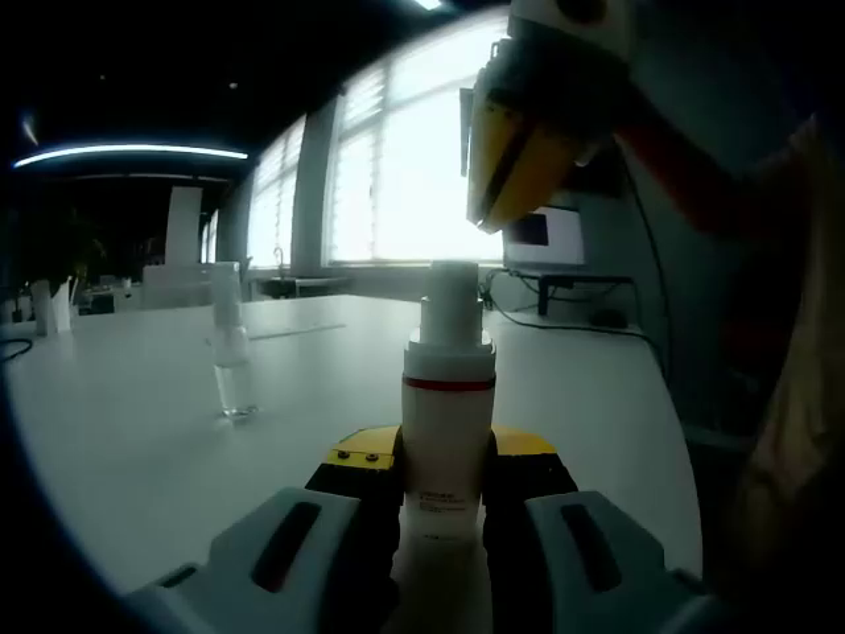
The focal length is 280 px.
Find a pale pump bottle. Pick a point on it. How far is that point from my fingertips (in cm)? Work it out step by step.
Where the fingertips would meet: at (424, 419), depth ≈ 12.4 cm
Pale pump bottle: at (450, 355), depth ≈ 8.1 cm
Ahead = object depth − fingertip depth = 8.1 − 12.4 = -4.3 cm
Right of the fingertips ≈ 0.9 cm
Down from the fingertips ≈ -3.8 cm
Total distance = √(ahead² + right² + down²) = √((-4.3)² + 0.9² + (-3.8)²) = 5.8 cm
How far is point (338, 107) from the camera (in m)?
2.02
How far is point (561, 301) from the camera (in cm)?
100.0
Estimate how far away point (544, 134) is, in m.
0.09
